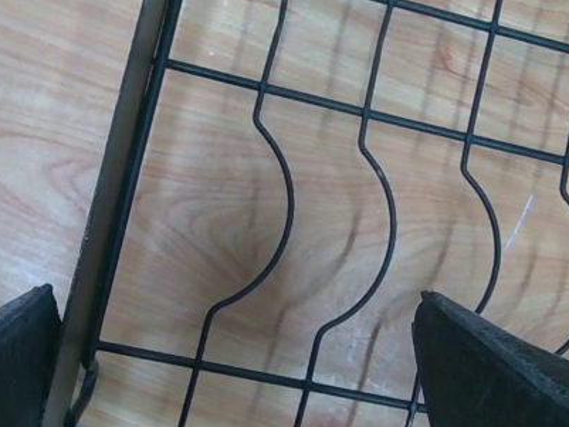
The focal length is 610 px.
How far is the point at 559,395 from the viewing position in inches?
3.48

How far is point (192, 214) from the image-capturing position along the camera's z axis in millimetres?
213

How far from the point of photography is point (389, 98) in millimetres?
227

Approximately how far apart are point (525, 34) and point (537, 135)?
3.7cm

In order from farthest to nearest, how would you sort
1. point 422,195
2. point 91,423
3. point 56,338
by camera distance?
1. point 422,195
2. point 91,423
3. point 56,338

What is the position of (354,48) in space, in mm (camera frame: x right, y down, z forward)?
(24, -59, 225)

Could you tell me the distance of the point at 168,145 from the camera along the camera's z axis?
21.2cm

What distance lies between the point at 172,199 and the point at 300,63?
0.218ft

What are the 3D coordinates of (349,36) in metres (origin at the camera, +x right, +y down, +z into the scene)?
(0.023, -0.064, 0.225)

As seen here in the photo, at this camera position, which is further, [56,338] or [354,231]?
[354,231]

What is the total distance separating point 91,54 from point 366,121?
9.9 cm

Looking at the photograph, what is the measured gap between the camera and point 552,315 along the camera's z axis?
235 mm

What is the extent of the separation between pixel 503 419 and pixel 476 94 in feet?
0.485

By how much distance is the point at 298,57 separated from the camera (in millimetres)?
221

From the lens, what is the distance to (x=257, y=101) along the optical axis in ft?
0.711

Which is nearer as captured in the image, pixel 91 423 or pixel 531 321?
pixel 91 423

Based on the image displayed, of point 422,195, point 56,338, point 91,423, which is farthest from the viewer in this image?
point 422,195

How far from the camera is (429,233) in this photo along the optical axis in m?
0.227

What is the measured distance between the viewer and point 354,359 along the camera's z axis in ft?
0.725

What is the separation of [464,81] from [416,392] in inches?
4.53

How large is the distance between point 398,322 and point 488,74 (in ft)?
0.320

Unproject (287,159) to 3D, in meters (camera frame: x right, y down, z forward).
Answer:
(0.001, -0.019, 0.219)
